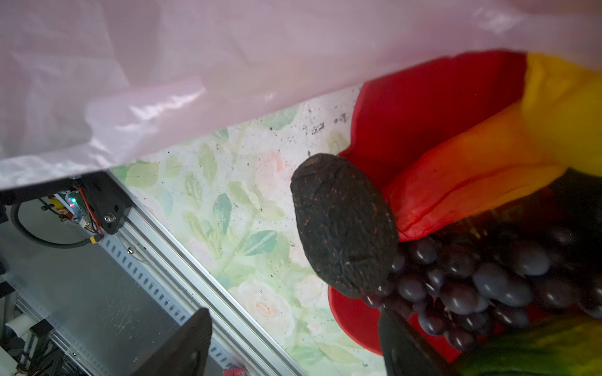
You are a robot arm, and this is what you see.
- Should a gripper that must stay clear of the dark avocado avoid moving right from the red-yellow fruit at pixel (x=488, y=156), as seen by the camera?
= no
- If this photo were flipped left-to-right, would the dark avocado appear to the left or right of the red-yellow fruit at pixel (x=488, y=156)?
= right
